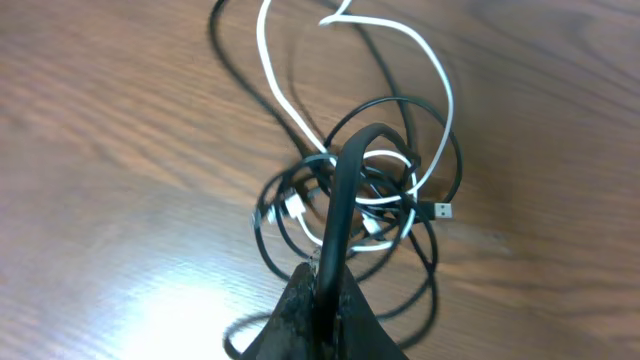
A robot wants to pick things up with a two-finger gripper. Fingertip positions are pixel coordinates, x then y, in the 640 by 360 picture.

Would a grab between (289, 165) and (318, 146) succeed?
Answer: No

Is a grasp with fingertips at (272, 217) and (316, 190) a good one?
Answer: Yes

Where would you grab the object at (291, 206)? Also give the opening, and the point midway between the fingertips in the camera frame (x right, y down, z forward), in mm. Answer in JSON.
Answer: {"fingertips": [[279, 213], [309, 194]], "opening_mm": 32, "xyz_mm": [-20, 23, 291]}

